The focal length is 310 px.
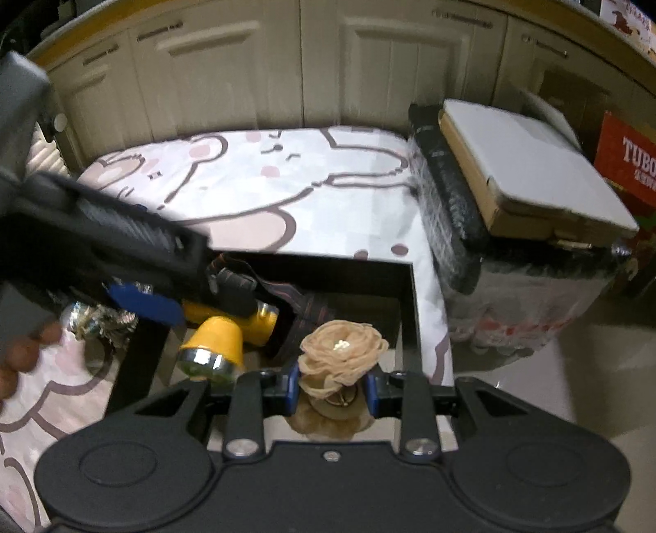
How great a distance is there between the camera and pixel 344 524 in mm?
38

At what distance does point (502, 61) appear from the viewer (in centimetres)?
35.8

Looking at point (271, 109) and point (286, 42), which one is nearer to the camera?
point (286, 42)

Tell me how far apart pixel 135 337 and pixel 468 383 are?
217mm

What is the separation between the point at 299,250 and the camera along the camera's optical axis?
12.71 inches

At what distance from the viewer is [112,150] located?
539 mm

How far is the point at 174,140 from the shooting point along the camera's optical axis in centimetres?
51.4

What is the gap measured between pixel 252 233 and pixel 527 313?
33.0 cm

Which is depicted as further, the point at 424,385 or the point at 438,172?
the point at 438,172

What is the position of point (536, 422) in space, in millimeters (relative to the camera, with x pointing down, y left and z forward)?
(32, -48, 57)

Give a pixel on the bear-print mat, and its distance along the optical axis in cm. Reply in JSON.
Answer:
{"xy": [254, 181], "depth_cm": 40.6}

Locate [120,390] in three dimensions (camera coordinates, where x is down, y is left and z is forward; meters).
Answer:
(0.070, 0.150, 0.166)

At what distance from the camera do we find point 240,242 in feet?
1.085

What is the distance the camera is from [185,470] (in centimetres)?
4.5

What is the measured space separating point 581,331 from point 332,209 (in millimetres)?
510

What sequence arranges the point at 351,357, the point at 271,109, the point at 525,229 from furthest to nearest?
the point at 271,109 > the point at 525,229 > the point at 351,357

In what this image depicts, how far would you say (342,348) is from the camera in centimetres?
12.6

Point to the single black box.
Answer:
(412, 312)

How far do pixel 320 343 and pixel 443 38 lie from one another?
1.700ft
